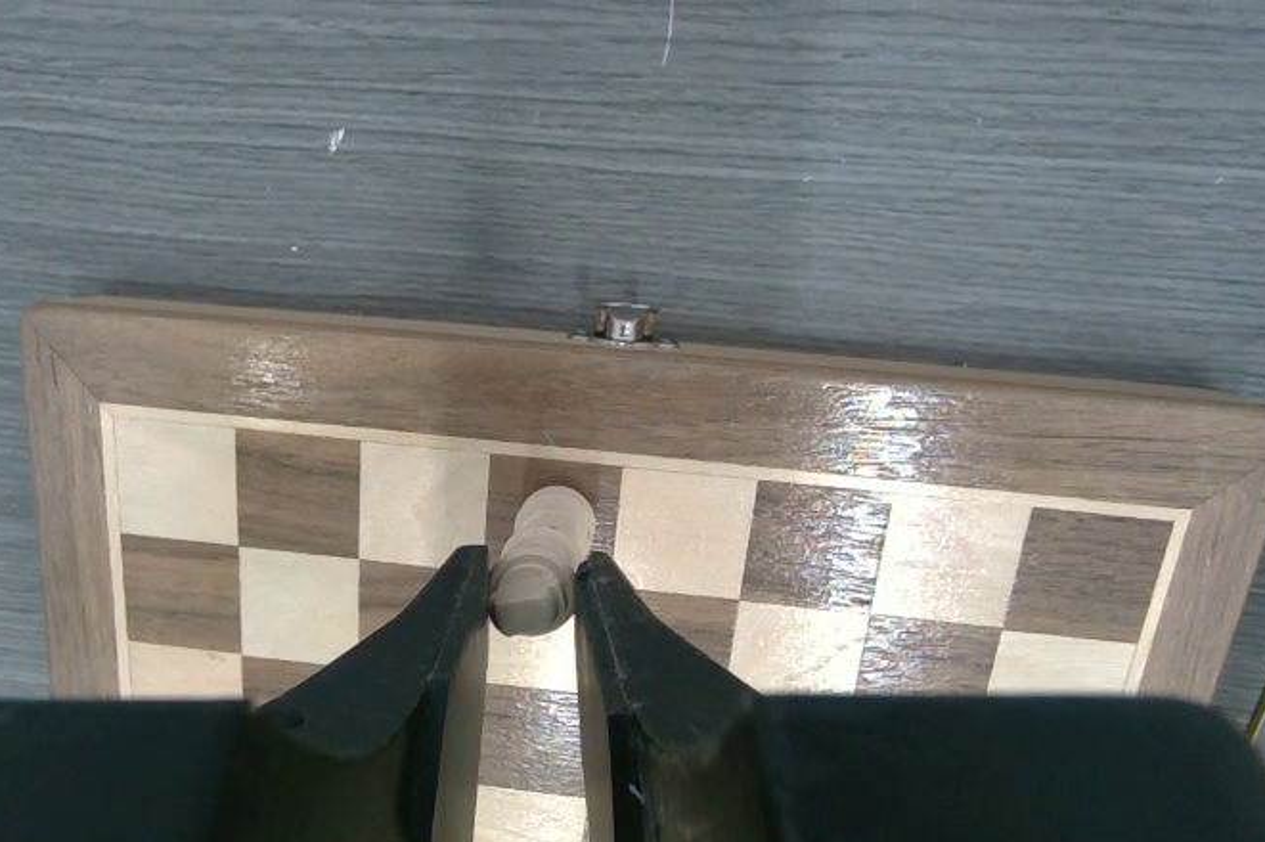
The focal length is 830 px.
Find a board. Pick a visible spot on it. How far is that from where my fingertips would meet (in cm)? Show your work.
Where the fingertips would meet: at (527, 570), depth ≈ 14.9 cm
Board: at (896, 527), depth ≈ 18.8 cm
Forward = object depth − fingertip depth = 18.8 − 14.9 = 3.9 cm
Right of the fingertips ≈ 8.3 cm
Down from the fingertips ≈ -0.5 cm
Total distance = √(forward² + right² + down²) = √(3.9² + 8.3² + (-0.5)²) = 9.2 cm
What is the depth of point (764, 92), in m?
0.188
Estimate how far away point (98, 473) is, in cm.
20.2
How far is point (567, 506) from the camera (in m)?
0.180
